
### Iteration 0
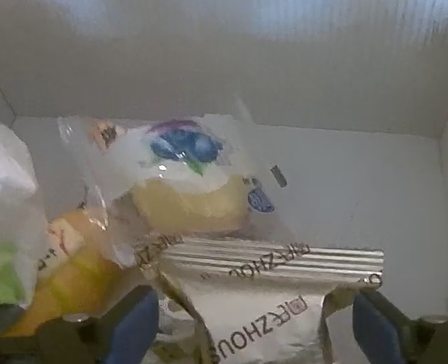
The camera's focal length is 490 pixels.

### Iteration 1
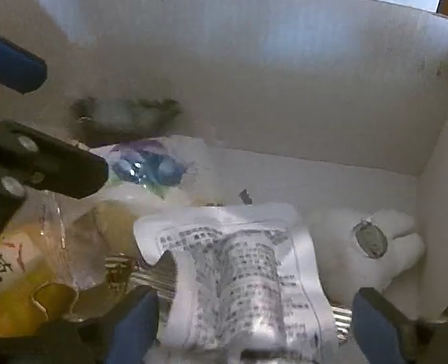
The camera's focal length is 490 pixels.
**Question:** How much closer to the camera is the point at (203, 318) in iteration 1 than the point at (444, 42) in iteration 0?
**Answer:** 2.8 inches

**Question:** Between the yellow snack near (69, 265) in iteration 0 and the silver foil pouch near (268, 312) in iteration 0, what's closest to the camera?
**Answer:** The silver foil pouch

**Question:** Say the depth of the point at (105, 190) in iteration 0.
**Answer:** Approx. 7.8 inches

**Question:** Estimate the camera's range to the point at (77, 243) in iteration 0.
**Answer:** Approx. 7.4 inches

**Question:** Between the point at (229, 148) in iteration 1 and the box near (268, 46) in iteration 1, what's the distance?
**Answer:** Approx. 2.7 inches

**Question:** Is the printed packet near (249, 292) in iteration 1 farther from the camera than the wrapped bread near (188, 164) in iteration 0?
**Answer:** No

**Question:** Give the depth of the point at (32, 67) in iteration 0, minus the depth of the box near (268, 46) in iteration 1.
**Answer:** 1.9 inches

